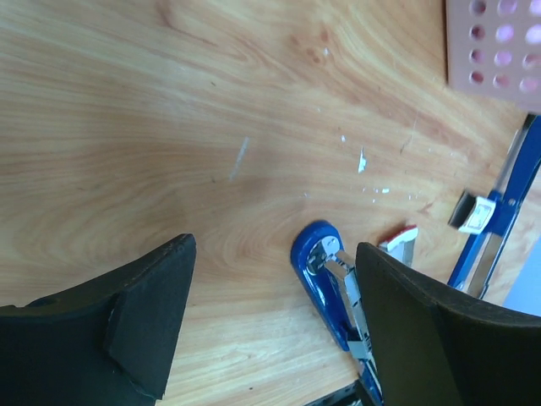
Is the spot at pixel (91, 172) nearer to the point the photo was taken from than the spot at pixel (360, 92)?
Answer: yes
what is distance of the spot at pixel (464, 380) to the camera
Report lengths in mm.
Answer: 65 millimetres
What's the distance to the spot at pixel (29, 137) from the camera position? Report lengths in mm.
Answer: 107 millimetres
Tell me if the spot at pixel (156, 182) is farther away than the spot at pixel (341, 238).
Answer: no
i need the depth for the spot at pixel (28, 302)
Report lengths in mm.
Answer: 126 millimetres
